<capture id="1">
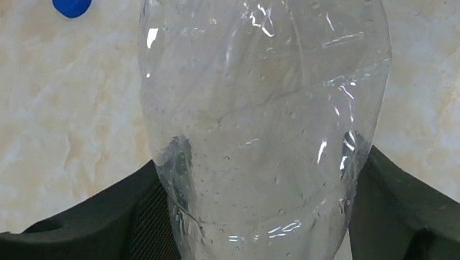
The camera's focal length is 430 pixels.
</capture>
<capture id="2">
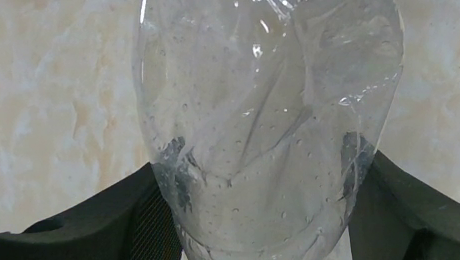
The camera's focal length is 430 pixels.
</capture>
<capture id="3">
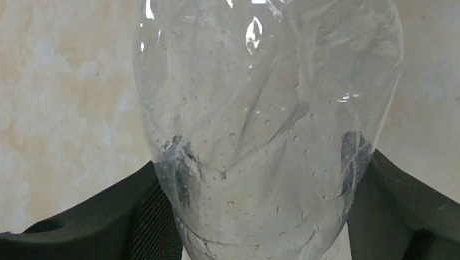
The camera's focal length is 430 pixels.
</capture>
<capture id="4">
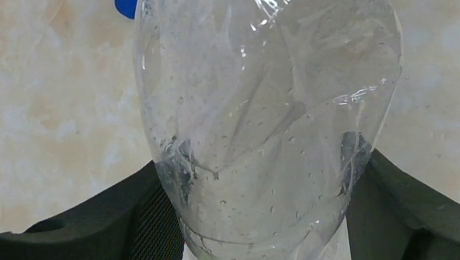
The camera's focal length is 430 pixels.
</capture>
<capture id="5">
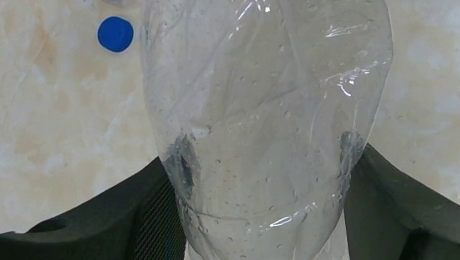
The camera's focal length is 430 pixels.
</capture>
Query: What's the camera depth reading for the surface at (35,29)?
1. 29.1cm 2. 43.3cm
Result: 2. 43.3cm
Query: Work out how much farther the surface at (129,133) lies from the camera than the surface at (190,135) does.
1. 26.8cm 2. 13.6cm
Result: 1. 26.8cm
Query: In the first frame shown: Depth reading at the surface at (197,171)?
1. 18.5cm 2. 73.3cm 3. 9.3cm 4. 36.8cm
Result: 3. 9.3cm
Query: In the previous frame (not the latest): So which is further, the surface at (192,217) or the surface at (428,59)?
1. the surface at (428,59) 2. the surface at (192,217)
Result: 1. the surface at (428,59)
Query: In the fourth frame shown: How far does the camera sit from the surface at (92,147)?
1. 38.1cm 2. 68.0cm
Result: 1. 38.1cm
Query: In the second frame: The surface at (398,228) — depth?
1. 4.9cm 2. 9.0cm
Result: 2. 9.0cm
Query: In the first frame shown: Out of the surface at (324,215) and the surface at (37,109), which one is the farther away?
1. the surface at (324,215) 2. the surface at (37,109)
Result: 2. the surface at (37,109)
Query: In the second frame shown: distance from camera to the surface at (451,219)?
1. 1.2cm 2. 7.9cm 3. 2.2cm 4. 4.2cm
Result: 2. 7.9cm
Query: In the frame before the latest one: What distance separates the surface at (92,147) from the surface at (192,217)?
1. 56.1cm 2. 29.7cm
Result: 2. 29.7cm
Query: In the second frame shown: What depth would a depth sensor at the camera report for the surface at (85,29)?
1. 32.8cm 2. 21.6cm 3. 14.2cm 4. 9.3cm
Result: 1. 32.8cm
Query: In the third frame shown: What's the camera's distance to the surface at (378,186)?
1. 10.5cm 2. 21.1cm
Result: 1. 10.5cm
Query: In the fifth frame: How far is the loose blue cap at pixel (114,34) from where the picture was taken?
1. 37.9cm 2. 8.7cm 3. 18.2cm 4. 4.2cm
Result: 1. 37.9cm
